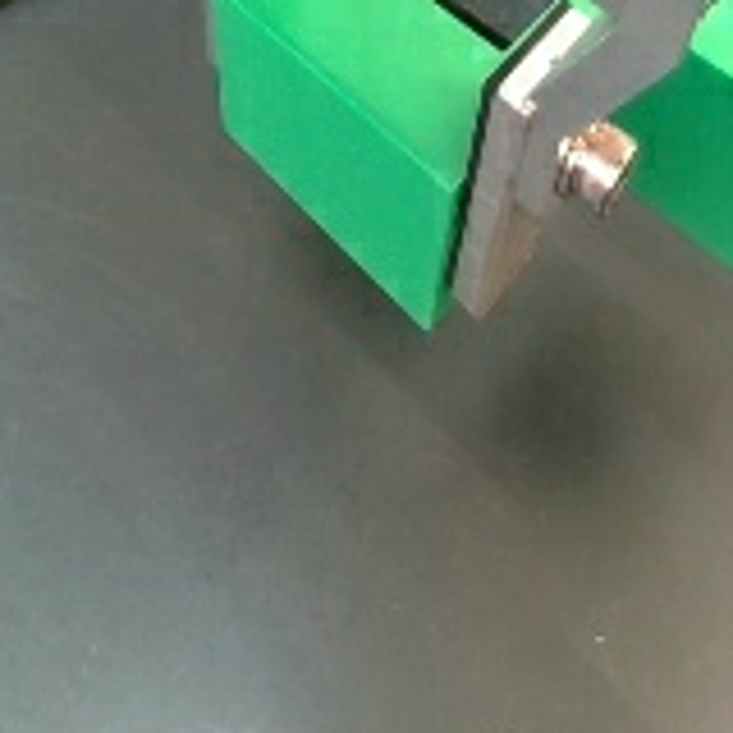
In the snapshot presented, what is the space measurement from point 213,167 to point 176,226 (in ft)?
0.070

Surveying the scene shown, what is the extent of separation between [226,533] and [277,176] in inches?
2.51

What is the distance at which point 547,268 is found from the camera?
0.211m

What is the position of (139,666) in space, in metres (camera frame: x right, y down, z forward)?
(-0.049, 0.048, 0.154)

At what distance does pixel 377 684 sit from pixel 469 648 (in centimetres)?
2.1

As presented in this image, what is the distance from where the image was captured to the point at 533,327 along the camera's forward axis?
0.201 m

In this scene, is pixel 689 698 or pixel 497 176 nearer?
pixel 497 176

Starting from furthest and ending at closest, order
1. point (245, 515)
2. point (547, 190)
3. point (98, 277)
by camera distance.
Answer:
point (98, 277) > point (245, 515) > point (547, 190)

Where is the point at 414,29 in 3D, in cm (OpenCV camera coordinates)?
(1.0, -5.2, 14.5)

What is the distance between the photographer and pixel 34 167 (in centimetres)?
21.8

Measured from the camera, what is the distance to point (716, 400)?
0.194 meters

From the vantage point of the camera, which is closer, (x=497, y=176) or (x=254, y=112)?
(x=497, y=176)

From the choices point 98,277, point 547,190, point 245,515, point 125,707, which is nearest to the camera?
point 547,190

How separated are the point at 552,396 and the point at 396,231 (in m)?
0.070

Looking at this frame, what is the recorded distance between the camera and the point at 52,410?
0.590 feet

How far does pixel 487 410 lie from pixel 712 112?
0.073 m

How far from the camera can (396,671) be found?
15.8 cm

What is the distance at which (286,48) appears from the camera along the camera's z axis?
0.141 m

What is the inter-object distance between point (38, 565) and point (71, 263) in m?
0.070

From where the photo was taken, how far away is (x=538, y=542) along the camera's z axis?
173 millimetres

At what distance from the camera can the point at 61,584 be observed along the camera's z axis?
0.527ft

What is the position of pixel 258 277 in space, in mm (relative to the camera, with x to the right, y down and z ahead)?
(-31, -19, 203)
